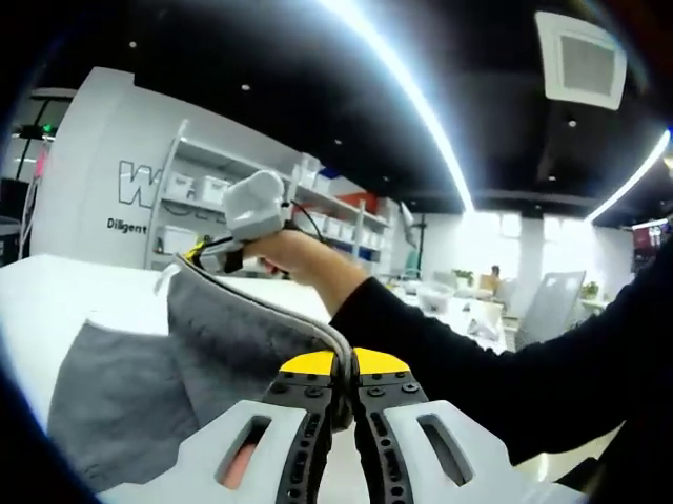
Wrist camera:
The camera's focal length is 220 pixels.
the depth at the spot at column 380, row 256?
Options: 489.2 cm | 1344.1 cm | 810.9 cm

489.2 cm

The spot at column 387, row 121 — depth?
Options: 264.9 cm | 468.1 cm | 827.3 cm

264.9 cm

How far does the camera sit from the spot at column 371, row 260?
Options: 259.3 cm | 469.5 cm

469.5 cm

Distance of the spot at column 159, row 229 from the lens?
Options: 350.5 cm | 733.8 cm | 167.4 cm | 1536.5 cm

167.4 cm

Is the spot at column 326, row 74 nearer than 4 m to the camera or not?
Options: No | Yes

Yes

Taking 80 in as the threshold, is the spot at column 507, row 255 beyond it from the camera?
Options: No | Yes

Yes

